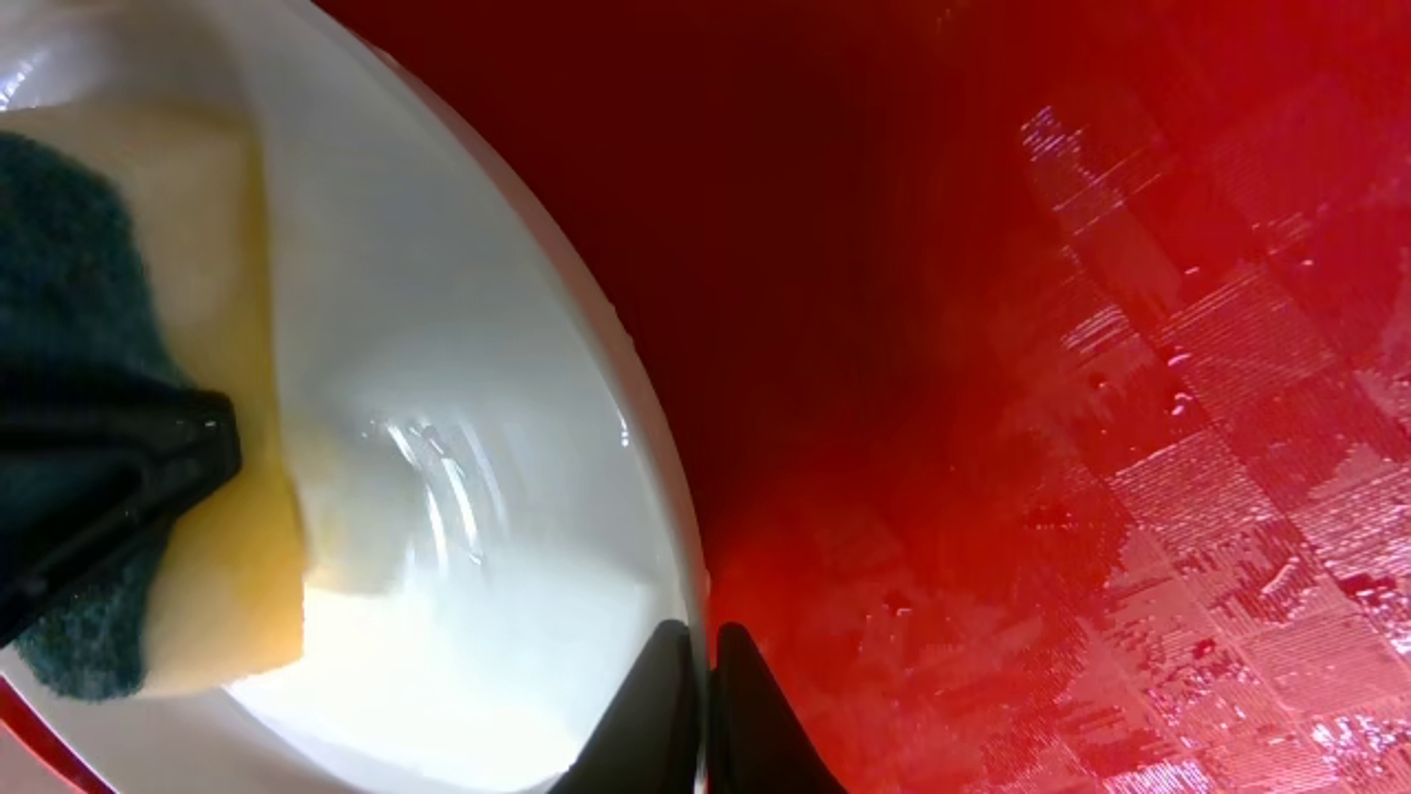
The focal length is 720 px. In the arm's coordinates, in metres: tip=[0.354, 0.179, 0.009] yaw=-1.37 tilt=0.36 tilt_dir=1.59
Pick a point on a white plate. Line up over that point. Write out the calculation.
White plate: pixel (464, 376)
Going straight down, the gripper lands at: (733, 592)
Offset right in the picture ~ -0.044 m
Offset up in the picture ~ 0.029 m
Picture right, in the arm's axes = (cos(yaw), sin(yaw)) = (cos(-1.37), sin(-1.37)) = (0.199, -0.980)
Picture up, in the arm's axes = (-sin(yaw), cos(yaw)) = (0.980, 0.199)
Move = offset right * picture right + offset up * picture up = -0.044 * (0.199, -0.980) + 0.029 * (0.980, 0.199) = (0.020, 0.049) m
New position = tip + move = (0.354, 0.179) + (0.020, 0.049) = (0.374, 0.228) m
Length of the move = sqrt(0.020**2 + 0.049**2) = 0.053 m
Already lined up (within 0.02 m)? 0.053 >= 0.02, so no
